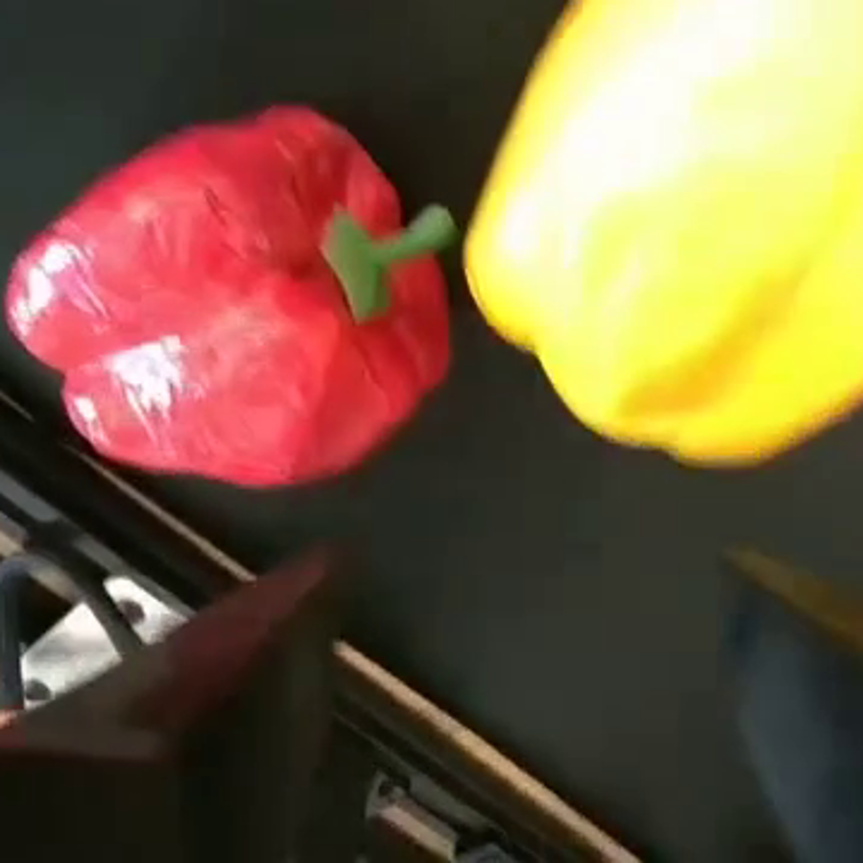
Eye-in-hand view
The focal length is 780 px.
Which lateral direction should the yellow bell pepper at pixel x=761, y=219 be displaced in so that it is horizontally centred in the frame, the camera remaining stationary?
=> left
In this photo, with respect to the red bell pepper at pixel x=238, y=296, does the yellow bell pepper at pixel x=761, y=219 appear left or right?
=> right
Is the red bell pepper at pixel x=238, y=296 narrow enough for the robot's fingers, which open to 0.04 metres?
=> no
